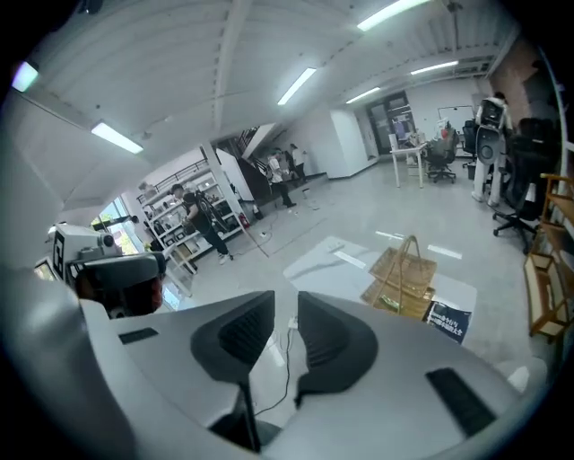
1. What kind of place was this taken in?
It looks like an indoor workshop or office space with a pale, shiny floor and strip lights on the ceiling.
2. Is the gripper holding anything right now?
No, there's nothing between the gripper's fingers.
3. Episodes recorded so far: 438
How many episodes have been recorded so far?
438 episodes
4. Which has the lower depth value, the spot at (x=401, y=279) or point (x=317, y=190)?
spot at (x=401, y=279)
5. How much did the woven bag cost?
I can't tell its price from the photo.
